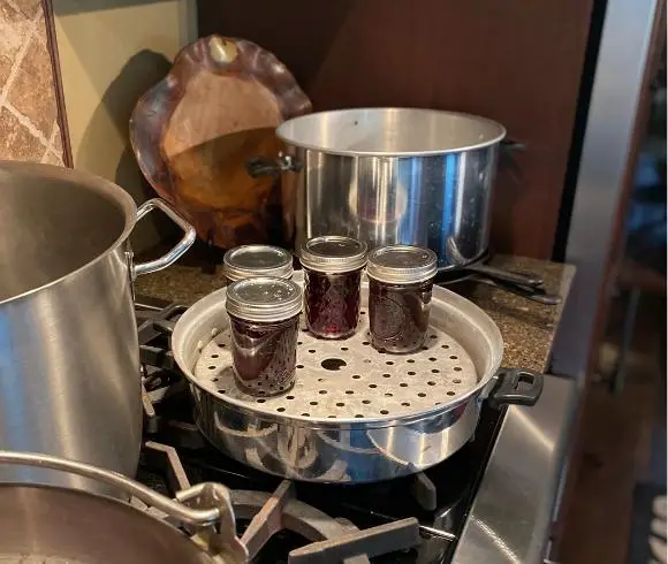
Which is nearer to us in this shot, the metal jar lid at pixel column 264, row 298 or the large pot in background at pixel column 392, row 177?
Pretty sure it's the metal jar lid.
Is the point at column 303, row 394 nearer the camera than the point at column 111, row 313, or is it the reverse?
The point at column 111, row 313 is nearer the lens.
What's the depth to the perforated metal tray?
Close to 1.262m.
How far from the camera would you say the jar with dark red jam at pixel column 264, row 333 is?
1.154m, roughly.
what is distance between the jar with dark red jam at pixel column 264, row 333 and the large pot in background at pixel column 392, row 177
Around 0.348m.
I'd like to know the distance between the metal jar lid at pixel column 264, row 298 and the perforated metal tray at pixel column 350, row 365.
Around 0.153m.
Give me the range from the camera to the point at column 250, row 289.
1.178m, roughly.
